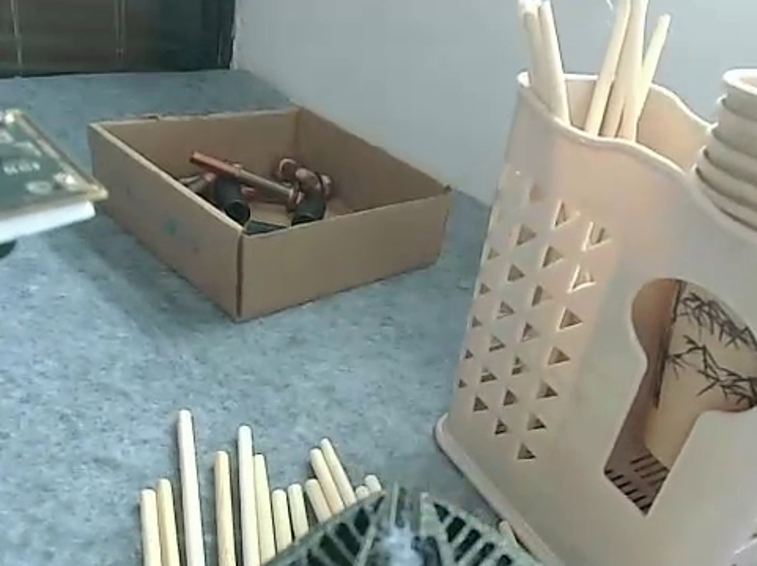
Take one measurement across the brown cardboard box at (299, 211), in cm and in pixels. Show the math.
True size ~ 19.2 cm
Opposite edges: (119, 222), (449, 203)
Size in the image = sqrt((449 - 119)**2 + (222 - 203)**2) = 331 px
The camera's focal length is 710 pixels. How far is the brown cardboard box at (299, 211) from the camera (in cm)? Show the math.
Distance = focal length * true size / size in the image = 710 * 19.2 / 331 = 41.2 cm
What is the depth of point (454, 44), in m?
0.54
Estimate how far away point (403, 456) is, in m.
0.31
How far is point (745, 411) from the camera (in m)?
0.19
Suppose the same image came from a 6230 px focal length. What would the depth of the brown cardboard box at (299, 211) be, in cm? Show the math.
Distance = focal length * true size / size in the image = 6230 * 19.2 / 331 = 361.4 cm
